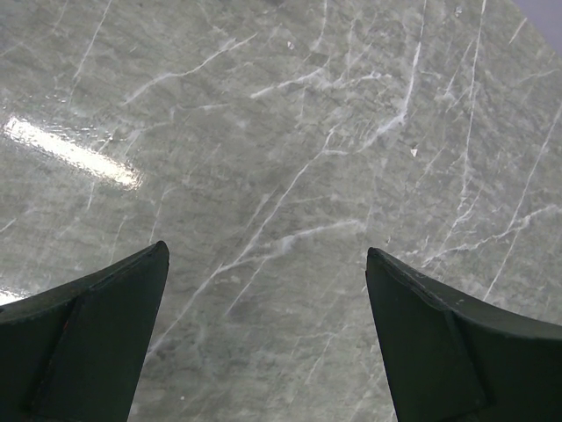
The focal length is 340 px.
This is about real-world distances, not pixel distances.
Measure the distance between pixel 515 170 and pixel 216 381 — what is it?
0.466 metres

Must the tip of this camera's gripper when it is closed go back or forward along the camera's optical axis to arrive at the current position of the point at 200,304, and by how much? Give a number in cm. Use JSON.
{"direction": "forward", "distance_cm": 12.4}

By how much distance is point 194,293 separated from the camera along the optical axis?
10.66 inches

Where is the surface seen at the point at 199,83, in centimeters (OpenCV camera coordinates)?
(-6.4, -10.5, 27.6)

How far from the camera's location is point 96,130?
0.242 meters

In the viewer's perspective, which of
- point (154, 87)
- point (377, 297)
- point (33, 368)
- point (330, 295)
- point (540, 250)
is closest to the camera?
point (33, 368)

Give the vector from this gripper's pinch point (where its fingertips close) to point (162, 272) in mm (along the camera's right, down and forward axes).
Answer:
(-43, 7, -6)

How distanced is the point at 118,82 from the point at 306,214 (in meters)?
0.185

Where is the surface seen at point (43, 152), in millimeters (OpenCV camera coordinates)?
(-158, -41, 228)

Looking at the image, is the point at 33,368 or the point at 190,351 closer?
the point at 33,368

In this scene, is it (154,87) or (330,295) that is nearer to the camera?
(154,87)

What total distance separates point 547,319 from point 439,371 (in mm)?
558

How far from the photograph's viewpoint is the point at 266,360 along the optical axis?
0.297 meters

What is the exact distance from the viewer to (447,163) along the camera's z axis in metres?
0.406

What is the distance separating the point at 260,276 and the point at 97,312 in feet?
0.681

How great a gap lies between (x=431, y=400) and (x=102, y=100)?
262 millimetres

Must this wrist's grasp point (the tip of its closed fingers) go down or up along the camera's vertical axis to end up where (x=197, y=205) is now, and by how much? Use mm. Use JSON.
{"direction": "up", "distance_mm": 24}

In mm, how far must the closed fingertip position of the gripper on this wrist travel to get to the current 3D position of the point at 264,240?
150

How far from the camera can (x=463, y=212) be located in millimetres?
417

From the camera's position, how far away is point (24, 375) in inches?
2.65

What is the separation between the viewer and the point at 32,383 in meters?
0.070

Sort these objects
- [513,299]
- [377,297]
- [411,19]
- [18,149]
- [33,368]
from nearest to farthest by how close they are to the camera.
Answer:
[33,368]
[377,297]
[18,149]
[411,19]
[513,299]

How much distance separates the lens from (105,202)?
0.801 ft

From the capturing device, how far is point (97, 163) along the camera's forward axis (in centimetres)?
24.2

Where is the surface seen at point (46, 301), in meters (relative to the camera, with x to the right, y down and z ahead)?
(-0.058, 0.022, 0.084)

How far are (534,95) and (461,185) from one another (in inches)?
8.47

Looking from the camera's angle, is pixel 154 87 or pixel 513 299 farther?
pixel 513 299
